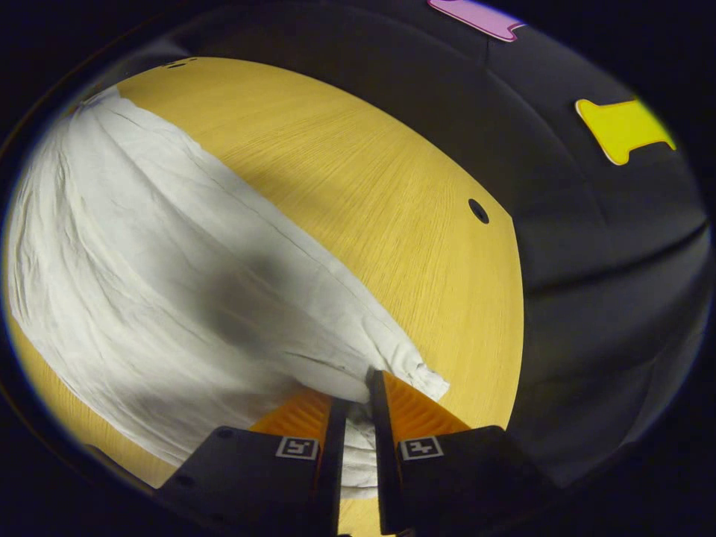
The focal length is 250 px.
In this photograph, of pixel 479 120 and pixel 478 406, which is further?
pixel 479 120

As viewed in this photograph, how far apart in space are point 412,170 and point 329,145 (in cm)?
13.0

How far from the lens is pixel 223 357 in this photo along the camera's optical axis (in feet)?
0.393

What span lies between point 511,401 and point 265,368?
0.310 metres

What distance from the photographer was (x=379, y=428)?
0.278 feet

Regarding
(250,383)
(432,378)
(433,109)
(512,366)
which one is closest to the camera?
(250,383)

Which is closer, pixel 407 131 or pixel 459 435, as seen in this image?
pixel 459 435

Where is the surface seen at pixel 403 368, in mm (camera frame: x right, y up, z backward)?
(34, -85, -163)

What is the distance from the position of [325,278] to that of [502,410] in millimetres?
286

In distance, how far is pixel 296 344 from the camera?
0.141 metres

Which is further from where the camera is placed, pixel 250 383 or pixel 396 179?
pixel 396 179

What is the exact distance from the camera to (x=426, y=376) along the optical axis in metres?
0.169

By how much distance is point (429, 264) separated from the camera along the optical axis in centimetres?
24.6

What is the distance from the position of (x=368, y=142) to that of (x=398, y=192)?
0.367ft

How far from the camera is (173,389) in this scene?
9.4 centimetres

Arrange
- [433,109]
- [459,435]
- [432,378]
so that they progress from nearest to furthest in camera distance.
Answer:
1. [459,435]
2. [432,378]
3. [433,109]

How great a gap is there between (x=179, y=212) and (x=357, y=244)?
0.154 metres

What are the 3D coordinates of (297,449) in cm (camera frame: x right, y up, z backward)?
(-2.2, -7.2, -5.9)

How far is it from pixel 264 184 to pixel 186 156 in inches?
3.46

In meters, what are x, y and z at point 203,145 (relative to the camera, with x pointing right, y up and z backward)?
(-0.162, 0.149, -0.180)

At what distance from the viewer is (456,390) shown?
7.58 inches

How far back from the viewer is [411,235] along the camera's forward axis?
0.252 meters

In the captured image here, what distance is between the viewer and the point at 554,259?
44.9 centimetres
